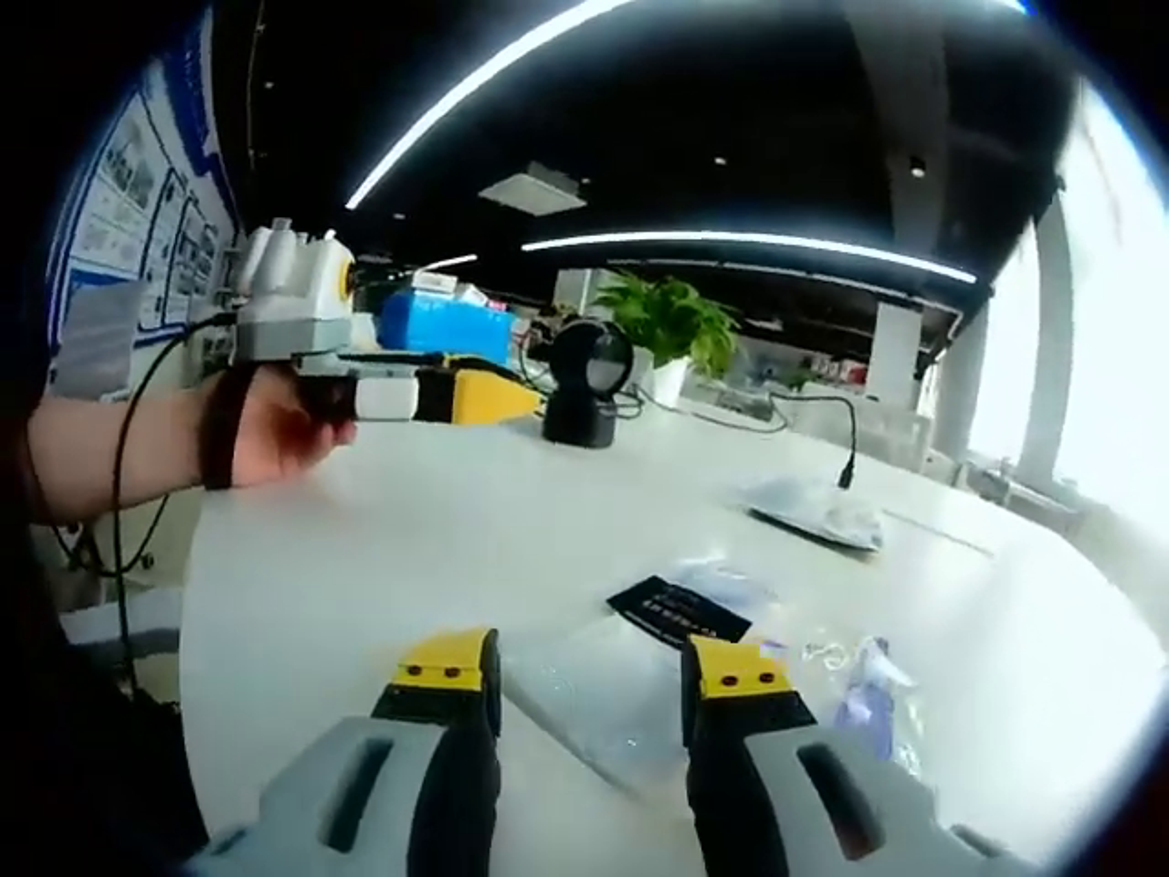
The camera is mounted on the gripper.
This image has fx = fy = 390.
Moving at the same steady speed straight from the camera, which could the gripper reach first, the black label at (680, 612) or the plant at (676, 329)?
the black label
If the photo were read like a map with north at the top, which of the plant at (676, 329) or the black label at (680, 612) would be further north?
the plant
